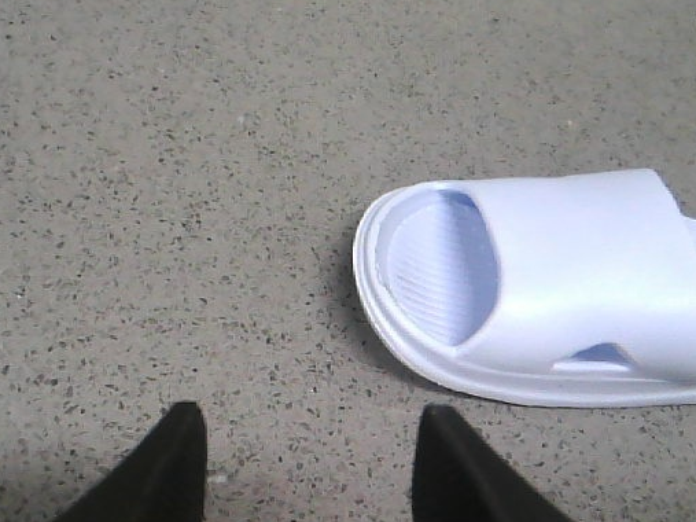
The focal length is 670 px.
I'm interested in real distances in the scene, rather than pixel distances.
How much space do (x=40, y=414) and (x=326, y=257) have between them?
0.402 feet

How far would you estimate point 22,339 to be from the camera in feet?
0.734

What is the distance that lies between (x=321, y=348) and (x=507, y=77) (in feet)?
0.702

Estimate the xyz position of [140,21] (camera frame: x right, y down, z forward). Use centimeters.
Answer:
(-10.0, -11.6, 32.5)

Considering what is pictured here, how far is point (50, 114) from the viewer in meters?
0.278

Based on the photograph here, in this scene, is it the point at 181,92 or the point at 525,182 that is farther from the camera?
the point at 181,92

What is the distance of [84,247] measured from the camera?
0.249m

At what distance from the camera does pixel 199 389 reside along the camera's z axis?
0.764 feet

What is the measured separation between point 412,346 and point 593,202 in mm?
98

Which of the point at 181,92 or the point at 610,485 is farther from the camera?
the point at 181,92

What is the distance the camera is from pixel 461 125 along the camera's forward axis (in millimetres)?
354

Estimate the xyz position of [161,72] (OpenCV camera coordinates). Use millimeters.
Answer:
(-86, -87, 310)

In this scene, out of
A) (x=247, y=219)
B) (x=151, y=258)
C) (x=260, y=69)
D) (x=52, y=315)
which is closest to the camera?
(x=52, y=315)

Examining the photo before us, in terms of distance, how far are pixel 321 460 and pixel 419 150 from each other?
16.5 centimetres

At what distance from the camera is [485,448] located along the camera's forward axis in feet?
0.319

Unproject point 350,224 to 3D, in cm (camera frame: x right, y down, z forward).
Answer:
(0.1, -1.6, 29.5)

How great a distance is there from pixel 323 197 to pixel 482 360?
10.3cm

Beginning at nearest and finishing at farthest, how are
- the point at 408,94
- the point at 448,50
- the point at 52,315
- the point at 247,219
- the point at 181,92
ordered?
the point at 52,315 → the point at 247,219 → the point at 181,92 → the point at 408,94 → the point at 448,50

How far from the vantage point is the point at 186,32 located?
33.0cm

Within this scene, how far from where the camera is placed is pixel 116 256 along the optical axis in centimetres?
25.1

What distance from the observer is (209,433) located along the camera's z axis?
0.226m

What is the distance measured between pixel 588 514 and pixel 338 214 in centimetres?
15.1

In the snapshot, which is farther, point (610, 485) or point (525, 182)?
point (525, 182)
